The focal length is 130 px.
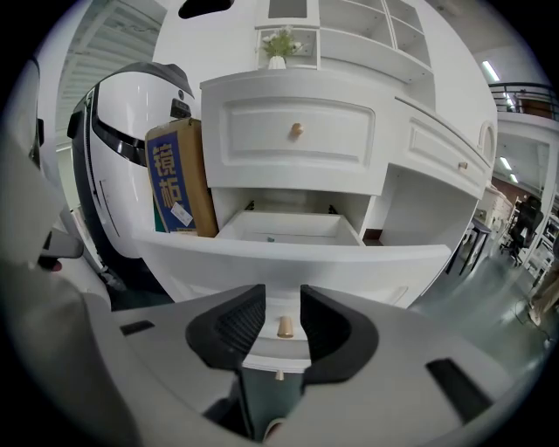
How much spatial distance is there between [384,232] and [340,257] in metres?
1.17

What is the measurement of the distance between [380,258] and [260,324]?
11.5cm

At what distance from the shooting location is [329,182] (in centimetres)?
24.2

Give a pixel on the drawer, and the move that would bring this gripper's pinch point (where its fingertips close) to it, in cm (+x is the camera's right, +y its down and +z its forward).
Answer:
(287,254), offset (1.0, -2.8, -0.5)

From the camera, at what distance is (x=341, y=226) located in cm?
37.8

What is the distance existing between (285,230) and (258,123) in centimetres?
30.1

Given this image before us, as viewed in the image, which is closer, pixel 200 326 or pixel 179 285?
pixel 200 326

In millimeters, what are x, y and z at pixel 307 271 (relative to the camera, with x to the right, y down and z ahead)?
(19, 40, 102)

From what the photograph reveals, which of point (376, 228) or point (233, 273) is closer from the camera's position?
point (233, 273)

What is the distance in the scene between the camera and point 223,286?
11.7 cm

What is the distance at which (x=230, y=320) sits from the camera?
0.06m

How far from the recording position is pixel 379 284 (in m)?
0.10

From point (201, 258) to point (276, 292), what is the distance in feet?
0.24

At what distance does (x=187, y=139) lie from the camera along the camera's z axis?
0.676 feet

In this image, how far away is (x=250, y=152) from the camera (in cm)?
22.7

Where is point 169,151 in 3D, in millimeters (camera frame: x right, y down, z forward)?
(-249, -153, 213)

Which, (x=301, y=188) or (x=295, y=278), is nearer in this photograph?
(x=295, y=278)

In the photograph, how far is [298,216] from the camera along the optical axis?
39.8 centimetres
